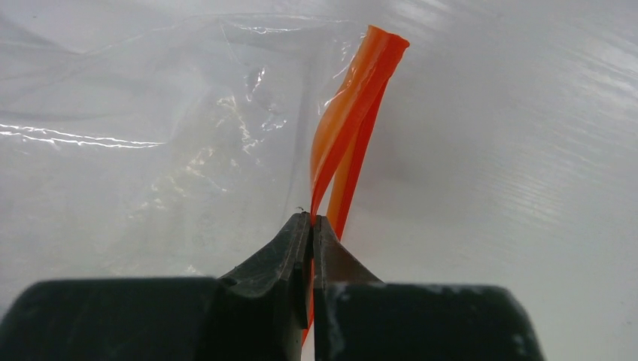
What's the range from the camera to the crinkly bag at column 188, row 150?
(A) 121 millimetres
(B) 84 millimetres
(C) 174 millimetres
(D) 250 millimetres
C
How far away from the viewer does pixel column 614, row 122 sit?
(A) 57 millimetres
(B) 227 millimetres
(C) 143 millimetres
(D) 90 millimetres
C
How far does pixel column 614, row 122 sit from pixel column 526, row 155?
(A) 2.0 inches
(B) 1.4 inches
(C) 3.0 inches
B
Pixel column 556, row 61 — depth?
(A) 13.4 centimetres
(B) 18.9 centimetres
A
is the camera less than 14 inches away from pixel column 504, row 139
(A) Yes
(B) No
A
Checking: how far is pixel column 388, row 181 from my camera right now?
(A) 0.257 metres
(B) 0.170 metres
B
